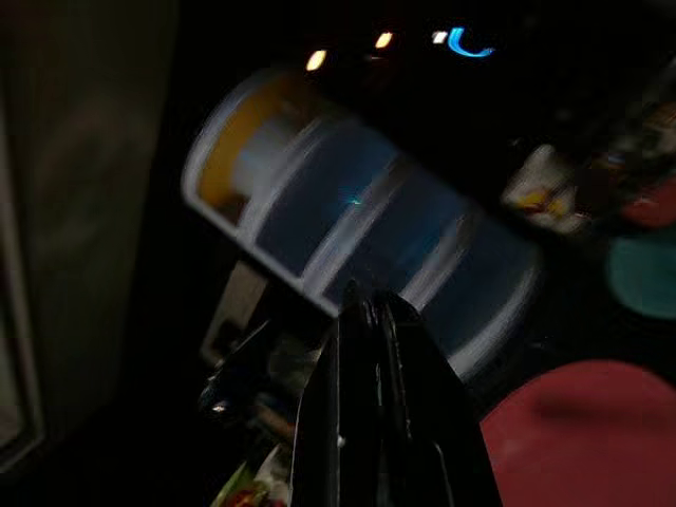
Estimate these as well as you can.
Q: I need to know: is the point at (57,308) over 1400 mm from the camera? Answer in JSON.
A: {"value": false}
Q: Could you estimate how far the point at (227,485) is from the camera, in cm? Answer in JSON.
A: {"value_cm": 79.0}
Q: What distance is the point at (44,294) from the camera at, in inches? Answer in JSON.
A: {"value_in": 33.1}
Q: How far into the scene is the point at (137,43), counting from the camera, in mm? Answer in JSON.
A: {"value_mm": 805}
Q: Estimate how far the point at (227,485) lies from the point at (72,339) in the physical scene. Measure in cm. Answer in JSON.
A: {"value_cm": 49.8}
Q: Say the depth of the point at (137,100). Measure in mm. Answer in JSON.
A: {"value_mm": 828}
